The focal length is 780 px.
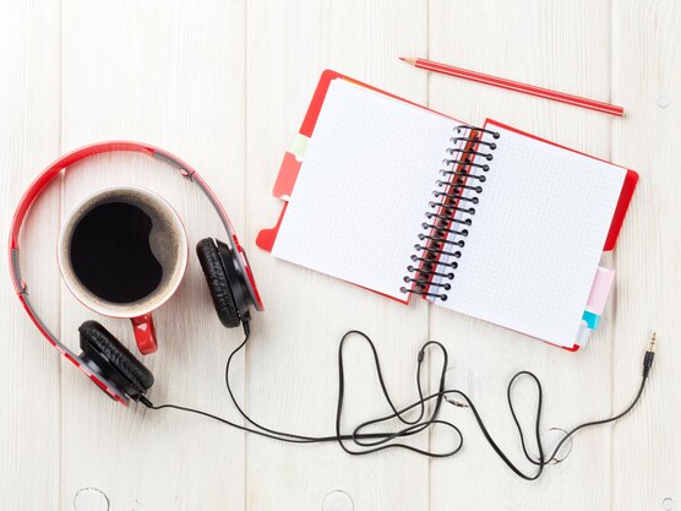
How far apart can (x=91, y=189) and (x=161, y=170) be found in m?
0.08

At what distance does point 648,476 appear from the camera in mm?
926

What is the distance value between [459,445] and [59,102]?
61 cm

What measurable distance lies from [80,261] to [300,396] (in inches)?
11.4

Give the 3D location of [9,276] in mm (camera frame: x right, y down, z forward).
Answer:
(-377, 24, 887)

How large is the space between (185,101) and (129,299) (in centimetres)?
24

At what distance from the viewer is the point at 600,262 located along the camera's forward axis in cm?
93

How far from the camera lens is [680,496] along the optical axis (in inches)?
36.5

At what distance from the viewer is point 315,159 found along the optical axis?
903 millimetres

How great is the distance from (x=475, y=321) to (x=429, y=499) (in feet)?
0.70

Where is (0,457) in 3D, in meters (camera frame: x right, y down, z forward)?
(-0.39, 0.23, 0.89)

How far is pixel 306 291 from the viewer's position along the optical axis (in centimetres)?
91

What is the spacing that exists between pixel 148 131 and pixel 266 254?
0.19 m

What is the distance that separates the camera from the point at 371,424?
2.97 ft

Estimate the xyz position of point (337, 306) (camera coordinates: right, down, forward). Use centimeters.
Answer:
(0, 6, 91)

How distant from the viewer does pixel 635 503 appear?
3.03ft

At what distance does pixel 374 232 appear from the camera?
2.97 ft

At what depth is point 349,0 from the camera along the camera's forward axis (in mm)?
911
